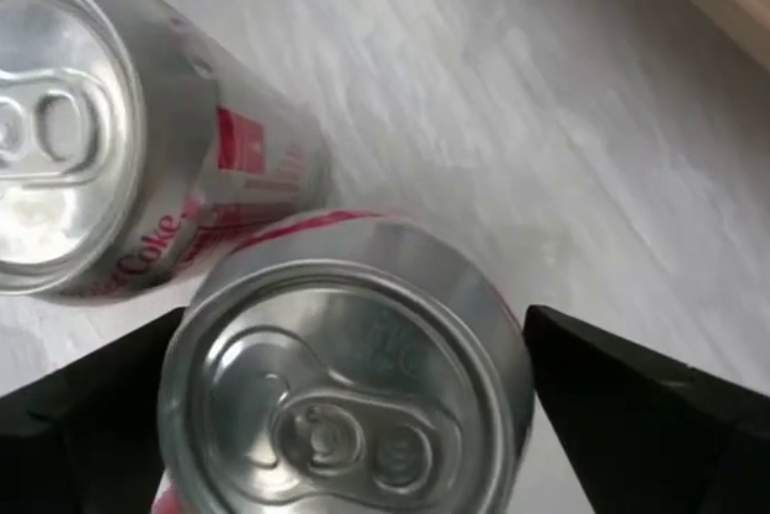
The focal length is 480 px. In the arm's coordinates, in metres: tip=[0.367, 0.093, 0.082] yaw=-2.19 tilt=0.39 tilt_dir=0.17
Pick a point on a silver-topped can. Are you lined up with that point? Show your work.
Silver-topped can: pixel (347, 396)
Going straight down, the gripper lands at: (364, 331)
Offset right in the picture ~ 0.005 m (measured in the arm's xy plane; from this camera angle, the point appears left of the landing spot)
Offset up in the picture ~ 0.000 m
Picture right, in the arm's axes = (cos(yaw), sin(yaw)) = (cos(-2.19), sin(-2.19)) = (-0.580, -0.814)
Picture up, in the arm's axes = (-sin(yaw), cos(yaw)) = (0.814, -0.580)
Move = offset right * picture right + offset up * picture up = 0.005 * (-0.580, -0.814) + 0.000 * (0.814, -0.580) = (-0.003, -0.004) m
Goal = tip + move = (0.367, 0.093) + (-0.003, -0.004) = (0.364, 0.089) m
Distance to move = sqrt((-0.003)**2 + (-0.004)**2) = 0.005 m
Lined up (within 0.02 m)? 0.005 < 0.02, so yes
